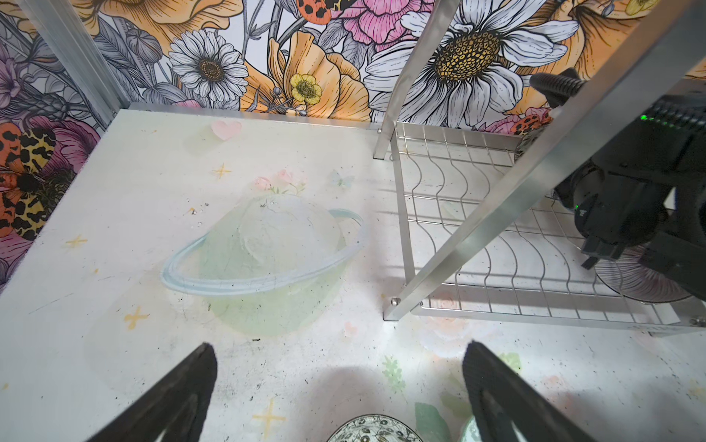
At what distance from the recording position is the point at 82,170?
365 mm

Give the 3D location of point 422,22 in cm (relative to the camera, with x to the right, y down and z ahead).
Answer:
(10.9, -29.4, 40.2)

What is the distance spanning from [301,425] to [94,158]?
469 mm

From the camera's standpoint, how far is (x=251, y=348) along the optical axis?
0.292 m

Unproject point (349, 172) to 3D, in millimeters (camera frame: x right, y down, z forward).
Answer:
(-8, -80, 446)

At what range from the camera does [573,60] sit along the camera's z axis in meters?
0.469

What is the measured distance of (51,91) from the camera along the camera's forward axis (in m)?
0.359

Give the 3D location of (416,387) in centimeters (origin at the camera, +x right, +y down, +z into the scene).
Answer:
(7.2, 17.8, 30.1)

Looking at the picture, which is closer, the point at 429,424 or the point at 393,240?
the point at 429,424

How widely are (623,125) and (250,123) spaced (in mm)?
491

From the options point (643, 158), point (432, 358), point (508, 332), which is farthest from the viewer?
point (508, 332)

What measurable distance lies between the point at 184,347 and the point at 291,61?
432 mm

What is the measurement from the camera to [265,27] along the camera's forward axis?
1.286 feet

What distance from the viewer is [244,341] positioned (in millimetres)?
294

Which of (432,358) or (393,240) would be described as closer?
(432,358)

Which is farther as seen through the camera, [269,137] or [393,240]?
[269,137]

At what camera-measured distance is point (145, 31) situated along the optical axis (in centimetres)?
38.5

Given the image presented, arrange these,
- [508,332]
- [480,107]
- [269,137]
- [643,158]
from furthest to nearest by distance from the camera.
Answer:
[480,107] → [269,137] → [508,332] → [643,158]

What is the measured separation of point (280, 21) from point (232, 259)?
0.346 meters

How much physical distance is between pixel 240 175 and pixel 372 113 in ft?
0.959

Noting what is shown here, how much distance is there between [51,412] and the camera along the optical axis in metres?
0.237

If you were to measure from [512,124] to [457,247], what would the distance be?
1.766 ft

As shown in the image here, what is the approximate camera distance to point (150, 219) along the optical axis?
0.347 metres
